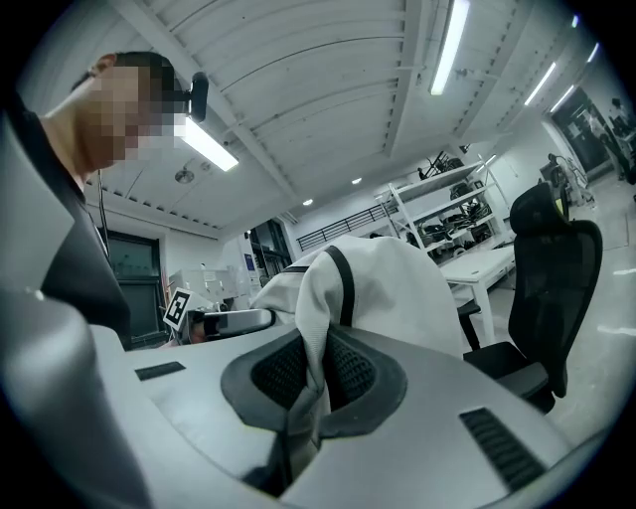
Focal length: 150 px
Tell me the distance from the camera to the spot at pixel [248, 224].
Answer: It's roughly 2.96m from the lens.
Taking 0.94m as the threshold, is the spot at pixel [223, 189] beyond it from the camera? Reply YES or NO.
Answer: YES
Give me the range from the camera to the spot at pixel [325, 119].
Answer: About 1.55m from the camera.
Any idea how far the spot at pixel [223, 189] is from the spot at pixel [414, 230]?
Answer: approx 2.85m
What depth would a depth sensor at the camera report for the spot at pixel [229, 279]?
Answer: Approximately 2.40m.
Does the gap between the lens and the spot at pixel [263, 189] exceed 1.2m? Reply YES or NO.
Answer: YES
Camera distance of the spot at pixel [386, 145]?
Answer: The camera is 2.28m from the spot at pixel [386, 145].
